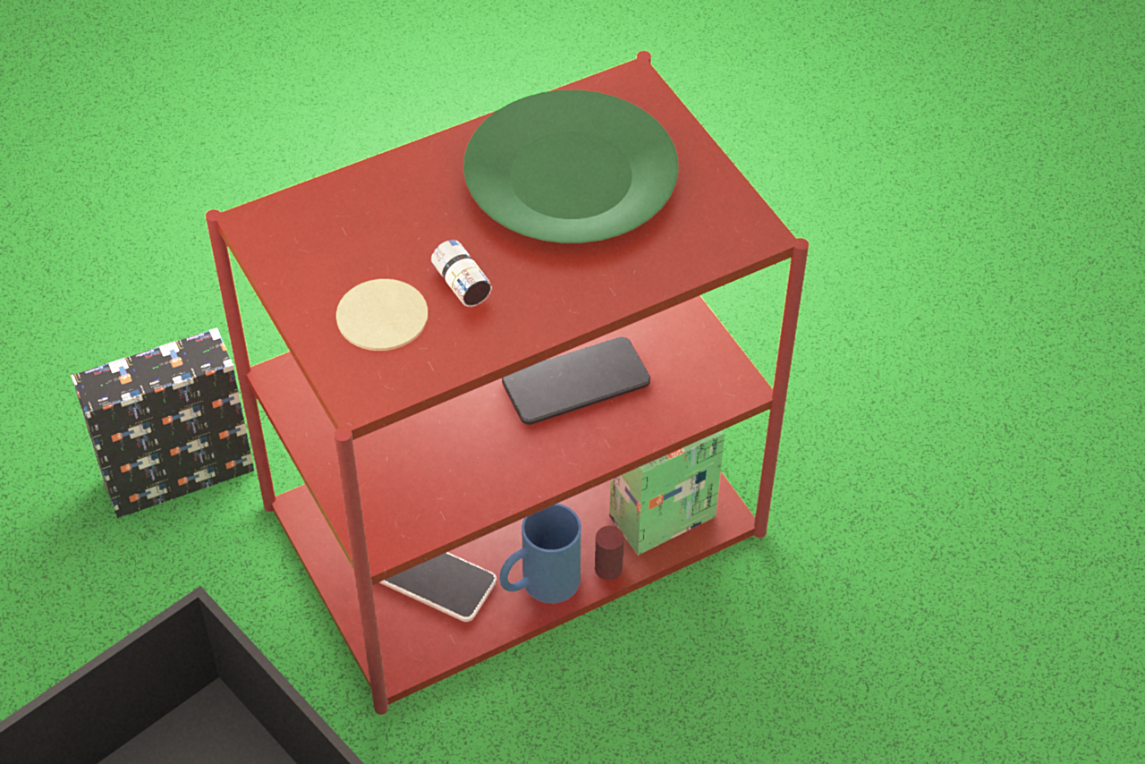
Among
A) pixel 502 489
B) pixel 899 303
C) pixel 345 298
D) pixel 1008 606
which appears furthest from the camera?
pixel 899 303

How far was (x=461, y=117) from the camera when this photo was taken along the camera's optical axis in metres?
2.780

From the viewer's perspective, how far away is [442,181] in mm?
1998

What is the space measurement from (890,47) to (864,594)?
94.9 cm

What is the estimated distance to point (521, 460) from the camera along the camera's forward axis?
6.837 feet

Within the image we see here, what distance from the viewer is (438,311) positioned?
1.889 meters

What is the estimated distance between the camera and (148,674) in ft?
6.911

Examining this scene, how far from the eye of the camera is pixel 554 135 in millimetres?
2035

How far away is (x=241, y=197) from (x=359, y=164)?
2.323 ft

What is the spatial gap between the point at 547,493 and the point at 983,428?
66.2 cm

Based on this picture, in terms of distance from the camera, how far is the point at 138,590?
7.500 ft

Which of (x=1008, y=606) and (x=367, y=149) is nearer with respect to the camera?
(x=1008, y=606)

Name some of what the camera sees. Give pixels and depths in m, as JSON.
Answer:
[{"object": "phone", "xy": [576, 380], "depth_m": 2.141}, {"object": "cylinder", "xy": [609, 553], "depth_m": 2.237}]

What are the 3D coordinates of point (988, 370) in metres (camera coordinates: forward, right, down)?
(2.500, 0.528, -0.014)

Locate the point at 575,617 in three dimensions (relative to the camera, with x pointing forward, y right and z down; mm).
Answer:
(2266, 4, 271)

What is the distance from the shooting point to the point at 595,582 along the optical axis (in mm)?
2279

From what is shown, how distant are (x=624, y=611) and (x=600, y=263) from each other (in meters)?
0.514
